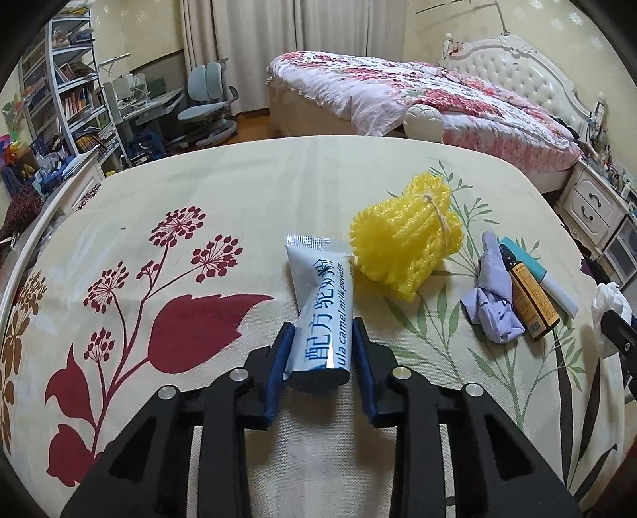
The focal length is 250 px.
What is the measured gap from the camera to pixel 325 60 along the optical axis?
1303 millimetres

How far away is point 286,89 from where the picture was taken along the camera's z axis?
3.493ft

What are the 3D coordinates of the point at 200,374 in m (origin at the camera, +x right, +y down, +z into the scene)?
(-0.064, 0.057, 0.111)

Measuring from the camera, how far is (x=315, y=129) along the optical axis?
89.3 cm

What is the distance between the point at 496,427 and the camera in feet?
0.152

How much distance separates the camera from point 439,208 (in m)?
0.120

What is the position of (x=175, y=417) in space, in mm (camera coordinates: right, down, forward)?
(-43, 45, 54)

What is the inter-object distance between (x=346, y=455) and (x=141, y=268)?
190mm

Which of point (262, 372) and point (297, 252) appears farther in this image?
point (297, 252)

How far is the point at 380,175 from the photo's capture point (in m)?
0.222

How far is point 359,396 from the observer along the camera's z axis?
0.104 metres

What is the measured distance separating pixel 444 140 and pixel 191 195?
0.575 metres

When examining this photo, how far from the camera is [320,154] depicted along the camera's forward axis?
254 mm

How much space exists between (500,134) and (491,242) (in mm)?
733

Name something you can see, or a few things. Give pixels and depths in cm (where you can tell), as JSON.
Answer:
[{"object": "yellow foam net", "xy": [410, 234]}, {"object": "brown bottle", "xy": [531, 297]}, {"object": "lilac crumpled glove", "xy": [494, 298], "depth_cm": 11.4}]

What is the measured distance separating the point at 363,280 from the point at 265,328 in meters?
0.063

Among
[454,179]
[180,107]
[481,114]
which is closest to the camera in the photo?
[454,179]

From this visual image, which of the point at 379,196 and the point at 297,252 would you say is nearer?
the point at 297,252
